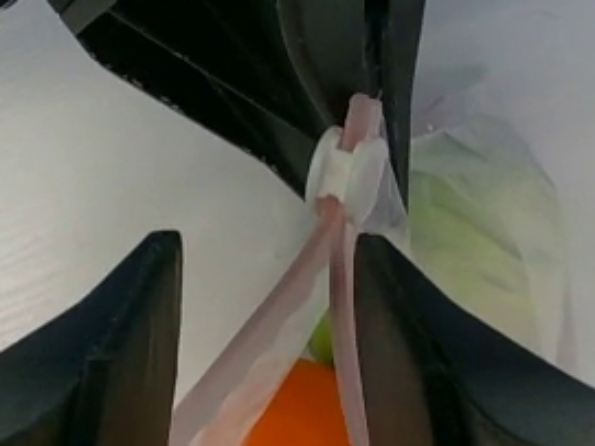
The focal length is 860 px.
Which is farther out, the spot at pixel column 159, row 282 or the spot at pixel column 413, row 3?
=> spot at pixel column 413, row 3
farther from camera: the spot at pixel column 330, row 398 than the spot at pixel column 16, row 280? Write 1 for yes and 0 for no.
=> 0
Need depth of the spot at pixel column 27, row 229 from the camera. (in m)
=> 0.408
